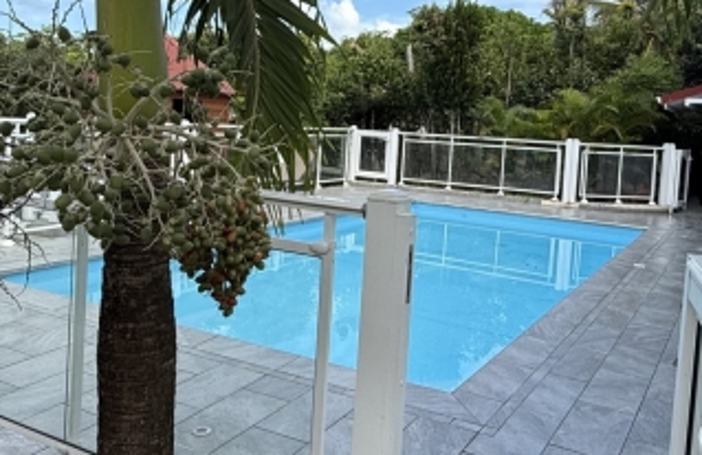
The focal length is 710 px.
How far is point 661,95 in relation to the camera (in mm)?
15396

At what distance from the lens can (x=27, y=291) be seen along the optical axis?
3484mm

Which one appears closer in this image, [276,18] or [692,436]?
[692,436]

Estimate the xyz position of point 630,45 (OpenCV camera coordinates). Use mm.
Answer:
(7763, -5088, 18711)

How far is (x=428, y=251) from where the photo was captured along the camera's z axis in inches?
429

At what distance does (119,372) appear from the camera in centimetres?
193

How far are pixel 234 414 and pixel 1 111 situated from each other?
1.51 metres

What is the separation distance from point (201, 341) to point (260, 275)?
85 cm

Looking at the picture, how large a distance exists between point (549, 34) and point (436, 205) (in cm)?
973

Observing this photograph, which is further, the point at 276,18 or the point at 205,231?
the point at 276,18

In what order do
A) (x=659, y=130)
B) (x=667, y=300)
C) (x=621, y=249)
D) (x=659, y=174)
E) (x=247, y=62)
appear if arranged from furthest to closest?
1. (x=659, y=130)
2. (x=659, y=174)
3. (x=621, y=249)
4. (x=667, y=300)
5. (x=247, y=62)

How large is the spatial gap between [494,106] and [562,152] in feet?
9.35

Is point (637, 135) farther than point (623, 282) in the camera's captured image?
Yes

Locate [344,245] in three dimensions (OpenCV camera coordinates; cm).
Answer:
(-2, 5, 260)

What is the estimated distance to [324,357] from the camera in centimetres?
253

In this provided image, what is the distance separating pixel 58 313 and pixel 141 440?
5.41ft

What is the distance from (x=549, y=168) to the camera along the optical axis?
1428 centimetres

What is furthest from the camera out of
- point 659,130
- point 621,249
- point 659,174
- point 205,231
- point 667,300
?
point 659,130

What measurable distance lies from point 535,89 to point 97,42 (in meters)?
19.2

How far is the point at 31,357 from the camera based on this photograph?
348 cm

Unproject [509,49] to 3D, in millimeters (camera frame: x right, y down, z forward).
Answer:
(4634, -5224, 19860)

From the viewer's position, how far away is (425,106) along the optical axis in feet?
59.7

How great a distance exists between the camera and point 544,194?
1441cm
